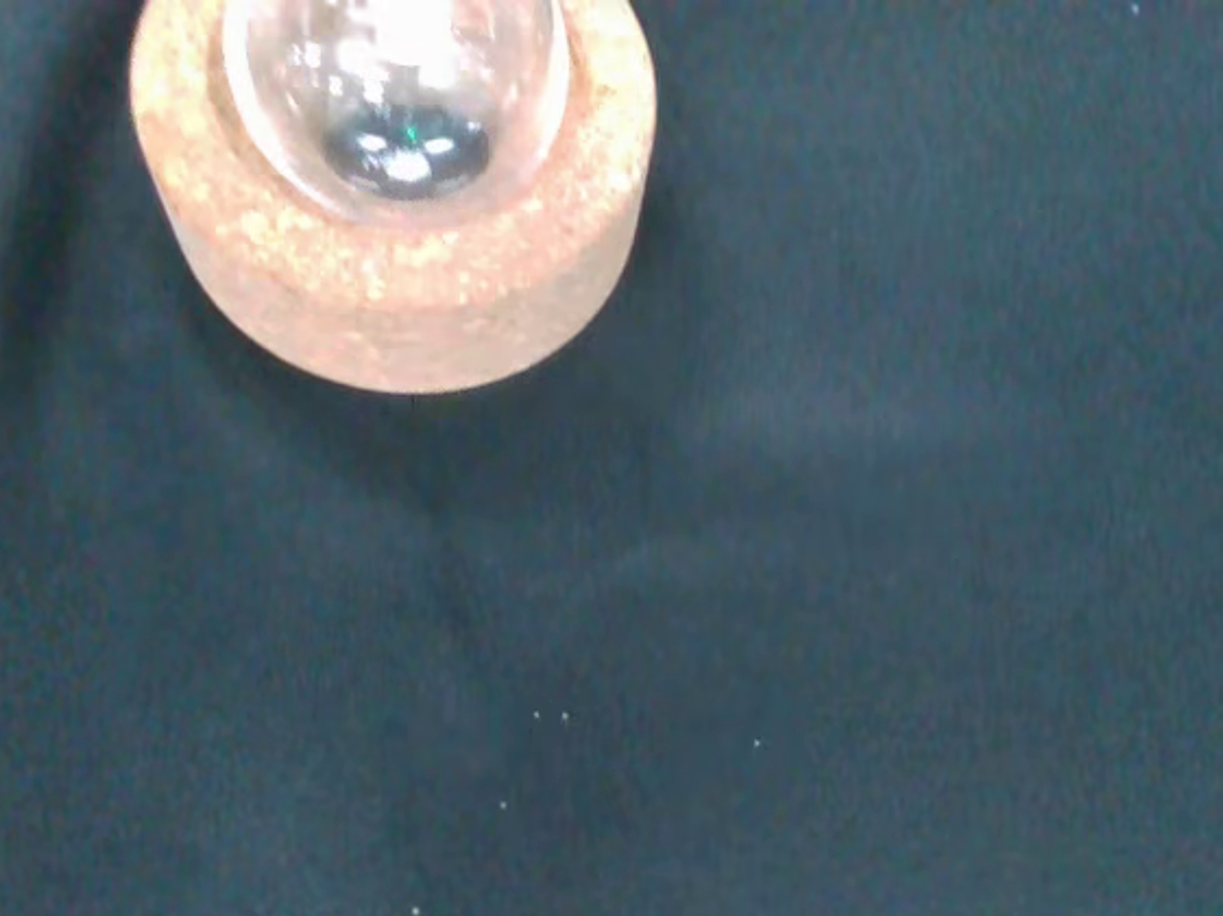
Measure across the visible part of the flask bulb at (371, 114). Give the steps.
Actual span: about 4.6 cm
Endpoints: (238, 114), (561, 114)
Span in pixels = 561 - 238 = 323 px
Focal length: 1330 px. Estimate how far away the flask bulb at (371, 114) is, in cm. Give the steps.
Distance = focal length * actual span / span in pixels = 1330 * 4.6 / 323 = 18.9 cm
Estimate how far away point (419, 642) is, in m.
0.204
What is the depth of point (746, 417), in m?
0.223
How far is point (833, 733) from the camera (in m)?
0.207
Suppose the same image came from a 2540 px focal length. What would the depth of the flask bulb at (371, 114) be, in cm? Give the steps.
Distance = focal length * actual span / span in pixels = 2540 * 4.6 / 323 = 36.2 cm
